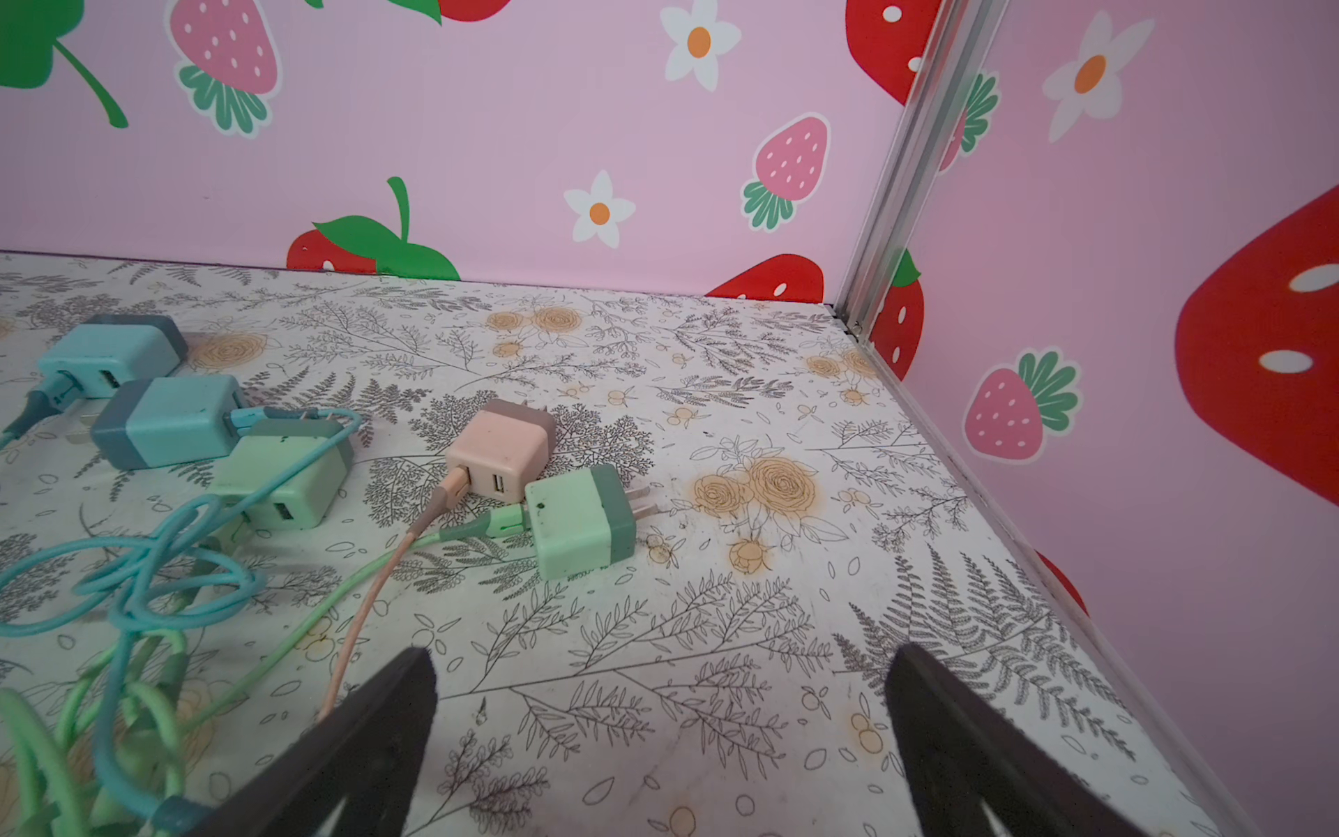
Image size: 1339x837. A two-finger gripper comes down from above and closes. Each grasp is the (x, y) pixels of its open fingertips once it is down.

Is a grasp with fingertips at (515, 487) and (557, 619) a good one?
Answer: No

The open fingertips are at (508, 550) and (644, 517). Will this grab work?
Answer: Yes

